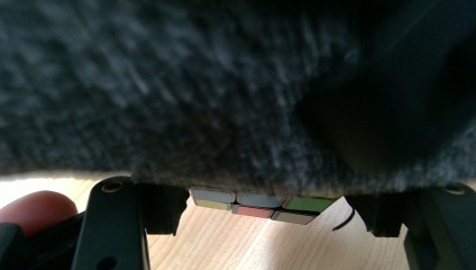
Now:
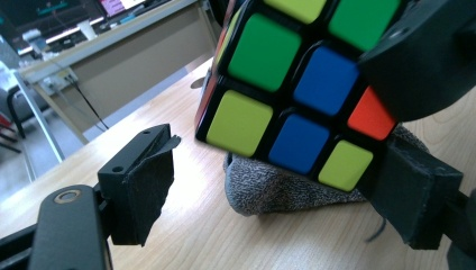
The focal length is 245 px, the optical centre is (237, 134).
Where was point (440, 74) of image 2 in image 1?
moved
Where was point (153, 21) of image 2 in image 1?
out of view
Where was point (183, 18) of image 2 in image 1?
out of view
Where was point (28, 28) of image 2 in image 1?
out of view
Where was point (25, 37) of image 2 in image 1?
out of view
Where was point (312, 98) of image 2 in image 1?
moved
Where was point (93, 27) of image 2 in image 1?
out of view
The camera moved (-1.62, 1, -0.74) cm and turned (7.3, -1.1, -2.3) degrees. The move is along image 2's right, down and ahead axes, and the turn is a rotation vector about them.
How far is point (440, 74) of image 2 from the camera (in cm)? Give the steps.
In image 1: it moved, so can't triangulate
Depth by eye ≈ 6.0 cm
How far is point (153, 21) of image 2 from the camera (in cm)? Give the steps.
In image 1: out of view, so can't triangulate
Depth by eye ≈ 159.8 cm
